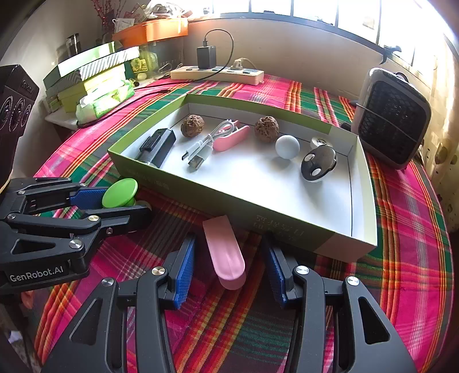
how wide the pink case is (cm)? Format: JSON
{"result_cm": 1.8}

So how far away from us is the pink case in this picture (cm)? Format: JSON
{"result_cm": 10.0}

